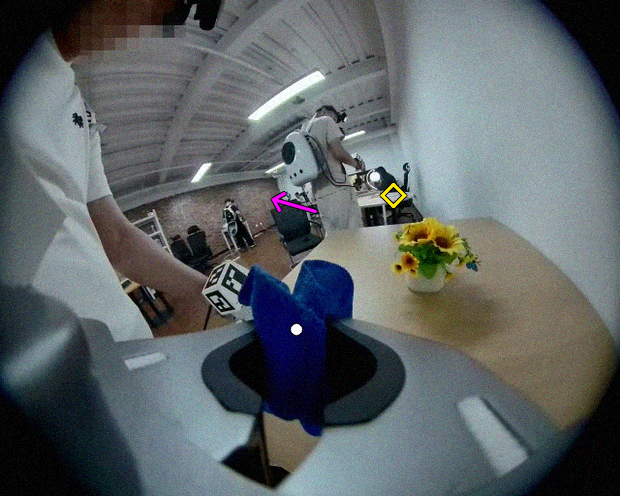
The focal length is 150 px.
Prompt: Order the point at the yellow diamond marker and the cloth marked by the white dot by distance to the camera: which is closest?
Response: The cloth marked by the white dot

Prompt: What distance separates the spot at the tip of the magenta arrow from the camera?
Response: 5.77 meters

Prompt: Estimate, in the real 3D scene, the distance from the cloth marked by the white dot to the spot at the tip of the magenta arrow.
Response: 6.17 meters

